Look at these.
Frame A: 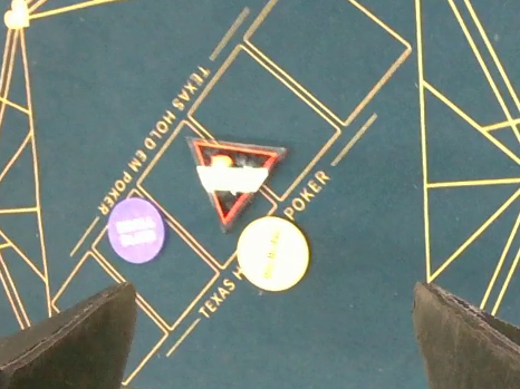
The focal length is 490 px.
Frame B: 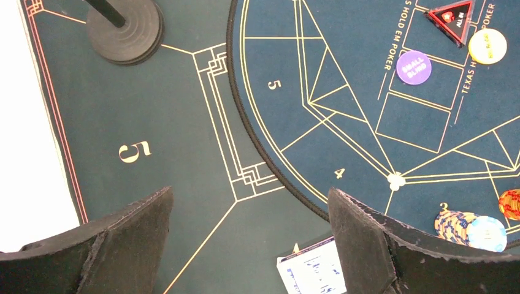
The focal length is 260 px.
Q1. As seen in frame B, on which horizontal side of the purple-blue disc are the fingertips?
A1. left

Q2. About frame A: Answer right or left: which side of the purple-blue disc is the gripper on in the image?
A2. right

